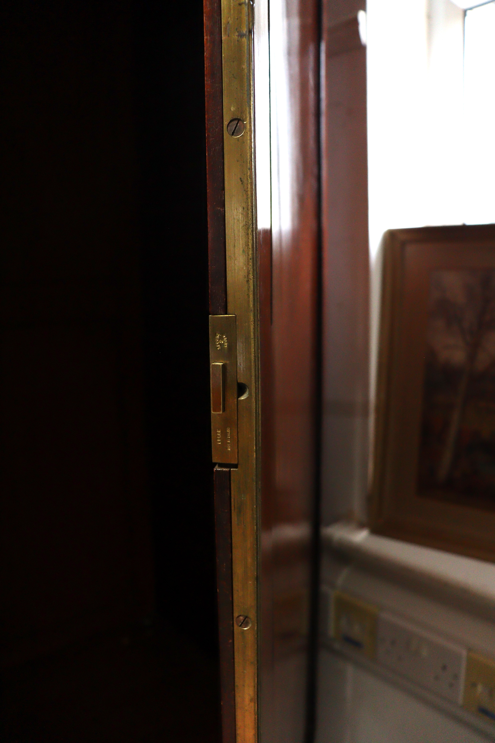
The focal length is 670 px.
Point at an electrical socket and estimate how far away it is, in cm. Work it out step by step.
Position in the image: (421, 657)
Edge pixels: (377, 627), (463, 685)
Apparent size = √((463 - 377)² + (685 - 627)²) = 104 px
Actual size ≈ 13.8 cm
Depth = focal length · actual size / apparent size = 670 · 13.8 / 104 = 88.9 cm
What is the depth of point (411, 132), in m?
0.873
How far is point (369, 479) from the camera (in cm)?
96.2
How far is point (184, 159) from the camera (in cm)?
91.2
